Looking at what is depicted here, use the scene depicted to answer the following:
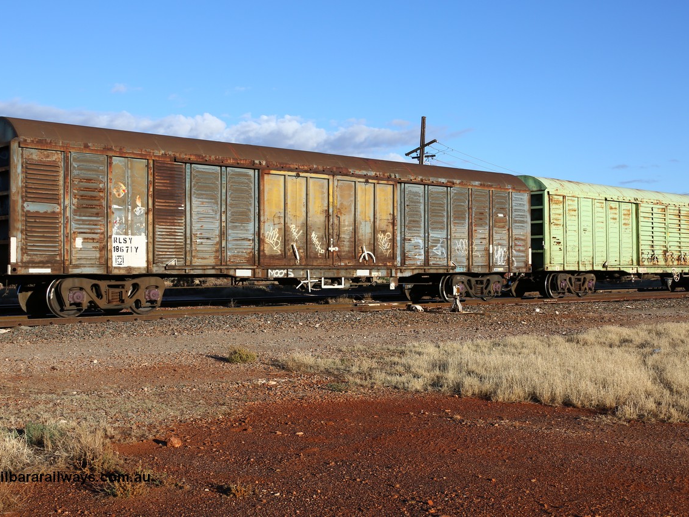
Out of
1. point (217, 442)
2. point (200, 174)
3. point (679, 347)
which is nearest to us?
point (217, 442)

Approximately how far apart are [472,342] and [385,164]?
7.40 metres

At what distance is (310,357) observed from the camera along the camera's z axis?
9.34m

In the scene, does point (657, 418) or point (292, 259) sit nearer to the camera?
point (657, 418)

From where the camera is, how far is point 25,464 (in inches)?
180

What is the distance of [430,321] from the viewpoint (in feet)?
48.5

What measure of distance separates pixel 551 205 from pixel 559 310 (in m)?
4.39

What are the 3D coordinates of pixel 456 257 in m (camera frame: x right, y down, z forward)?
(3.13, -0.03, 18.49)

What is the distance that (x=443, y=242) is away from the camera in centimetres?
1826

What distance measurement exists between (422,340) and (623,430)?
5.88m

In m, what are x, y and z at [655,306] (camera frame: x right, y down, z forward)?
(9.05, 1.39, 19.26)

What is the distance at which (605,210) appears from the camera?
74.3ft

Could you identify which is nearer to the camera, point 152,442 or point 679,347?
point 152,442

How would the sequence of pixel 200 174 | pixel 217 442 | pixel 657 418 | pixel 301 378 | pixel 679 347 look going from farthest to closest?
1. pixel 200 174
2. pixel 679 347
3. pixel 301 378
4. pixel 657 418
5. pixel 217 442

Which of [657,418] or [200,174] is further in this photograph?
[200,174]

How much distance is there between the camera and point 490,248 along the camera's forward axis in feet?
63.0

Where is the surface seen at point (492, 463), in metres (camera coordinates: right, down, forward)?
(1.09, 1.51, 4.84)

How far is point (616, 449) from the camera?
17.3ft

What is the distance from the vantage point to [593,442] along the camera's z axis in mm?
5511

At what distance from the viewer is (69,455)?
4.71 m

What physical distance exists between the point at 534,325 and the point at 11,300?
1466 centimetres

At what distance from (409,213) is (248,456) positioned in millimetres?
13165

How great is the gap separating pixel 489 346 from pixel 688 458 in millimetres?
5725
